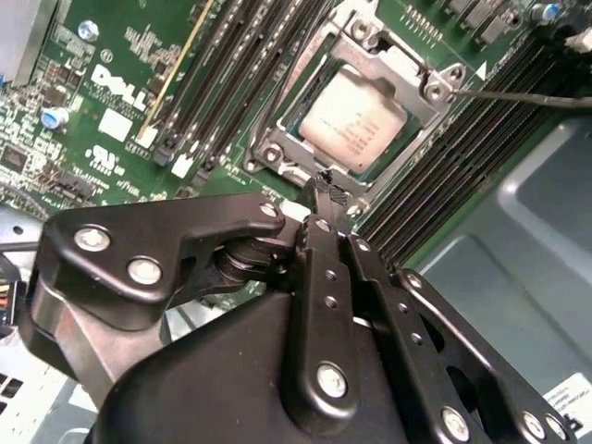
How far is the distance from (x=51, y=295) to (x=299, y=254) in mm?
61

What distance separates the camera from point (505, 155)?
0.633 ft

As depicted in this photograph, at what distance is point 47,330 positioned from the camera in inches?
2.84

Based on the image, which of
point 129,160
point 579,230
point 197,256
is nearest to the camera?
point 197,256

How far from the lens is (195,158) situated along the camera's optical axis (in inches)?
6.96

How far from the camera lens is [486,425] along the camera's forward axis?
0.285 feet

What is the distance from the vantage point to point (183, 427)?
51 millimetres

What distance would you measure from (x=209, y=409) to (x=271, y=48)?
0.153m

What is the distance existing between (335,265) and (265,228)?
0.023 m

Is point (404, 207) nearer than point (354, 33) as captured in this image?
No

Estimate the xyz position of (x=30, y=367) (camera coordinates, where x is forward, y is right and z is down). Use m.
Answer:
(0.202, -0.148, 0.083)

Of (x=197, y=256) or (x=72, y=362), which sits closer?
(x=72, y=362)

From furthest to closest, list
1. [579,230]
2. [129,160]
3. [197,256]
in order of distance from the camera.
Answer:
[129,160]
[579,230]
[197,256]

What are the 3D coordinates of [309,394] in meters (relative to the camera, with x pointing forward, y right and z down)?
(0.059, 0.002, 0.028)

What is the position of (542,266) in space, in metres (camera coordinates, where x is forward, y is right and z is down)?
(0.159, 0.109, 0.021)

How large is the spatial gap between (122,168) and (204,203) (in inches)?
4.50

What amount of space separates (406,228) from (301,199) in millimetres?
81

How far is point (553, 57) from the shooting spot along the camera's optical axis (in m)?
0.171

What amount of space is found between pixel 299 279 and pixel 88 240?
1.91 inches

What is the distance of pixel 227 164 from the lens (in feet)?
0.629

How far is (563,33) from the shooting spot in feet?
0.511

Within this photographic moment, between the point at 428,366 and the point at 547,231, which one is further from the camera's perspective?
the point at 547,231

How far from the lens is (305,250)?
104mm
